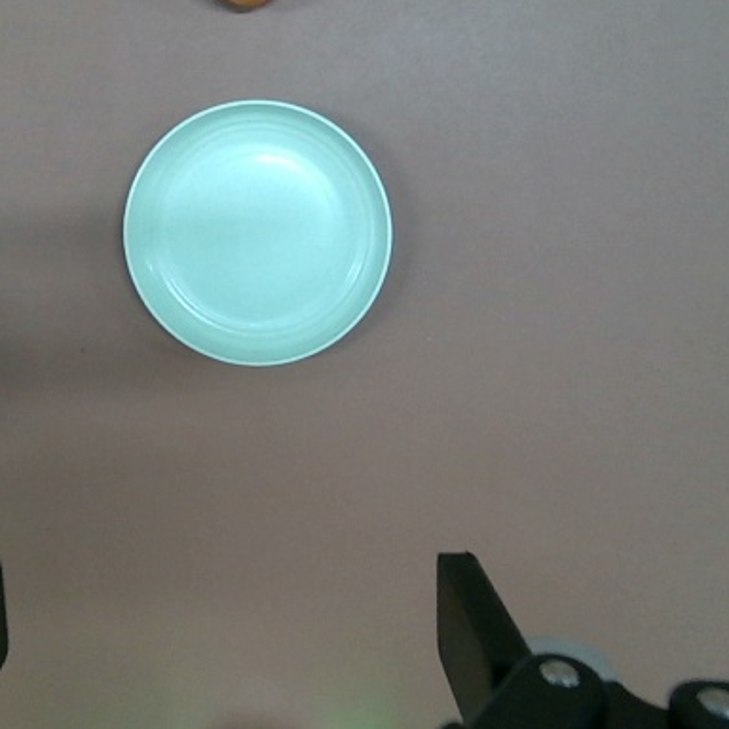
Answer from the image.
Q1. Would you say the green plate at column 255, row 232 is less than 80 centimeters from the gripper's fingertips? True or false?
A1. True.

